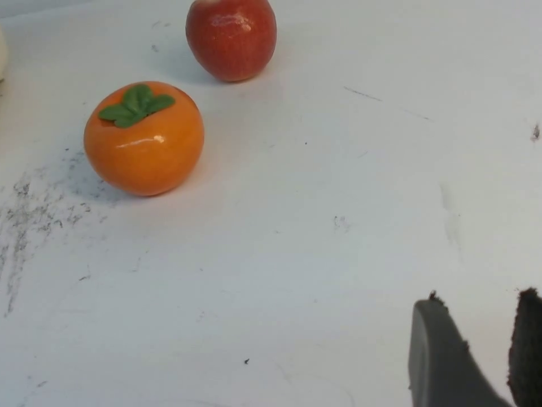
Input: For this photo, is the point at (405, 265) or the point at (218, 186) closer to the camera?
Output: the point at (405, 265)
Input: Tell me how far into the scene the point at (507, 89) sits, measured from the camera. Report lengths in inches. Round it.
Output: 16 in
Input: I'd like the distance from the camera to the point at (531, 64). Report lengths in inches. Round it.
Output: 16 in
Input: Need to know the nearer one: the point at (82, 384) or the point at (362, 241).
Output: the point at (82, 384)
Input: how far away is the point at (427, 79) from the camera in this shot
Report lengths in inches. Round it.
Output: 17 in
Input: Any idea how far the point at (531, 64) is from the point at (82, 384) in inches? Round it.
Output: 16 in
